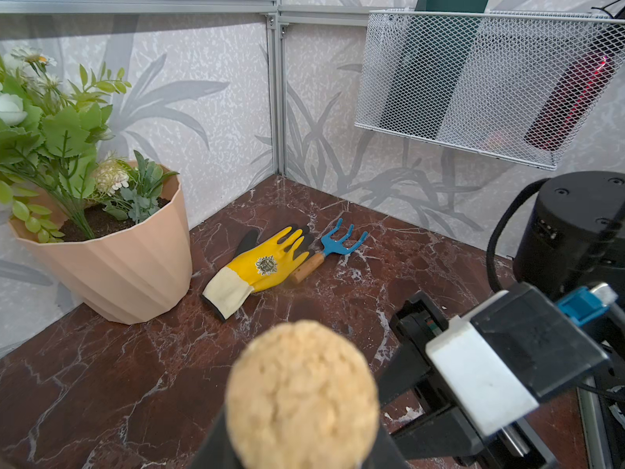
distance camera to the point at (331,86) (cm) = 65
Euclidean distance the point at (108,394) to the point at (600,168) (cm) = 86
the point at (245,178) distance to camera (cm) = 74
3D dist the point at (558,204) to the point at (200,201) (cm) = 63
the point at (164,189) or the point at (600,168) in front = point at (164,189)
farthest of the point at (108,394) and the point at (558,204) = point at (108,394)
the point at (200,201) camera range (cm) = 62
